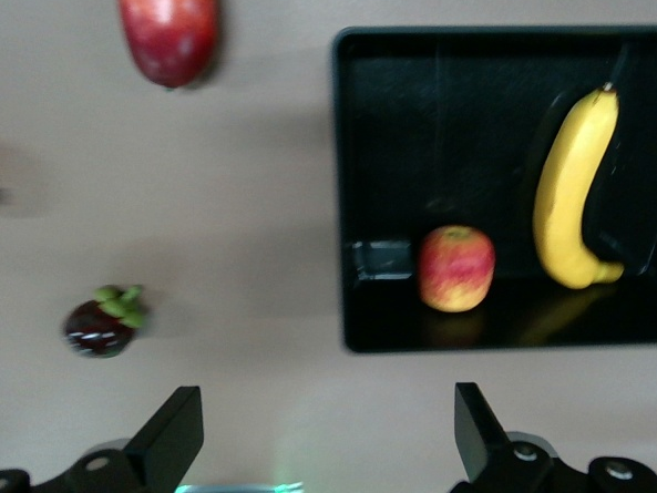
**In the camera view, which side of the apple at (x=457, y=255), left or right, faces toward the gripper?
(a) left
(b) right**
a

**If the apple were nudged slightly leftward in the image, would it get farther sideways from the banana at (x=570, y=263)?
(a) yes
(b) no**
a

